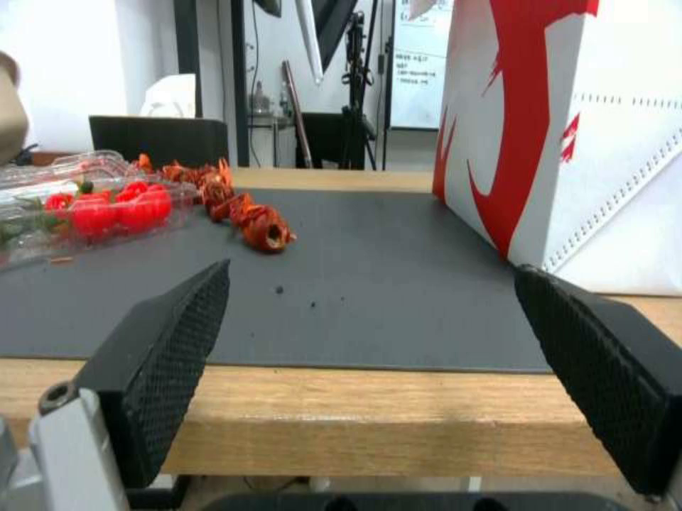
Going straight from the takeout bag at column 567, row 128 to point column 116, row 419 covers 25.1 centimetres.
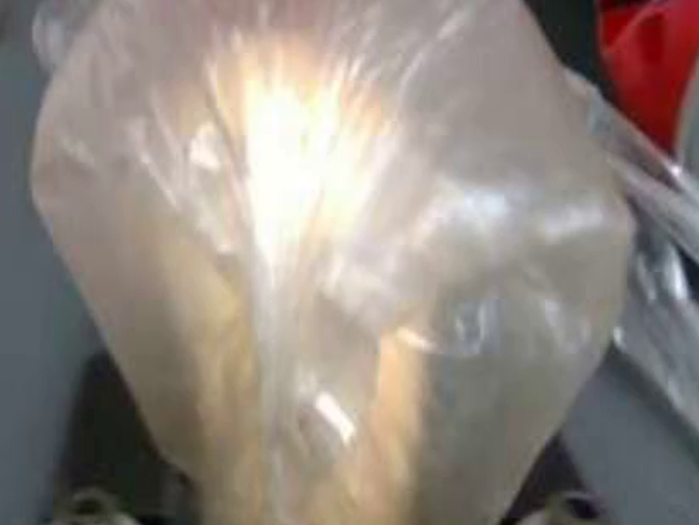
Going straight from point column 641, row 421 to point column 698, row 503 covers 1.3 centimetres.
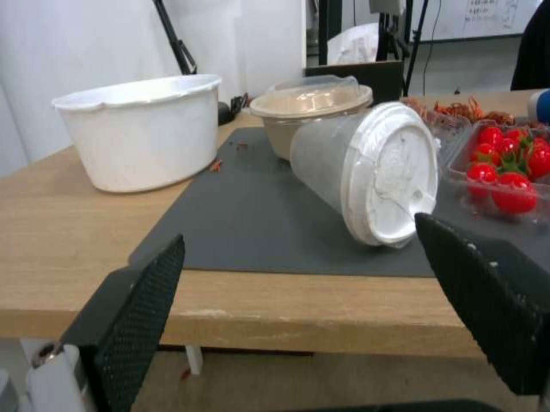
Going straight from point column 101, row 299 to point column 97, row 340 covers 1.5 centimetres.
